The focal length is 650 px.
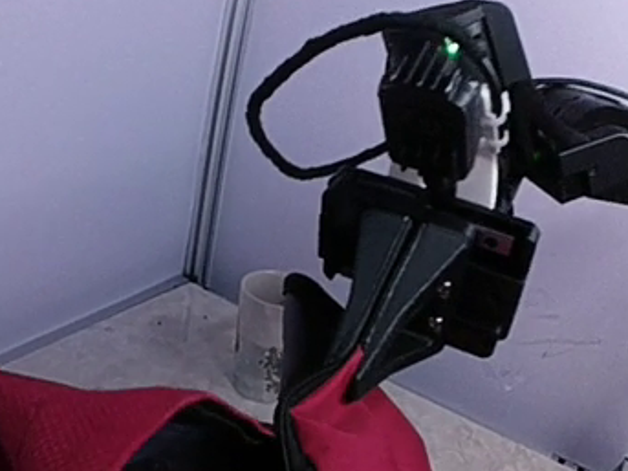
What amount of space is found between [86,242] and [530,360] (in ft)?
2.040

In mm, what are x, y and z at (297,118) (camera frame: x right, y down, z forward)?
(-24, -172, 940)

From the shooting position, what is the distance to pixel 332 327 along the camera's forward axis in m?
0.256

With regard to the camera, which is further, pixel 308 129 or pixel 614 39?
pixel 308 129

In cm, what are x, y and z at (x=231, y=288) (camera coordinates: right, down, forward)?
(-13.8, 8.8, 107.5)

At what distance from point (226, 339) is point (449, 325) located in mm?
625

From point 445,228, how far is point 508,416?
69.6cm

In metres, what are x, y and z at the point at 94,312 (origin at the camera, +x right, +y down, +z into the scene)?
(-0.313, 0.106, 0.882)

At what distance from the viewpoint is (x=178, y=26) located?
0.848 meters

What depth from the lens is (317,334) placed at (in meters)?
0.256

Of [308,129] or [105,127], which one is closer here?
[105,127]

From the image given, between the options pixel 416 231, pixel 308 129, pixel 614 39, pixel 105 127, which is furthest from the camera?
pixel 308 129

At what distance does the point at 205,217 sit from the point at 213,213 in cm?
1.3

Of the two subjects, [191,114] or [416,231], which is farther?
[191,114]

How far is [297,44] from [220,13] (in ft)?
0.411

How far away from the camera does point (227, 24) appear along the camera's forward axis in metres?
0.933

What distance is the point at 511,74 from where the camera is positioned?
340mm

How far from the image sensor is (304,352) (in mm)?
250

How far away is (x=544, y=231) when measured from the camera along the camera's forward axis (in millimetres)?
796

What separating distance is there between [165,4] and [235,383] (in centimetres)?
50.3

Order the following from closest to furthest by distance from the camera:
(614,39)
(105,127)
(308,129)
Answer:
(614,39) < (105,127) < (308,129)

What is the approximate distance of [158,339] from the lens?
846mm

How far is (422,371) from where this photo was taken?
36.55 inches
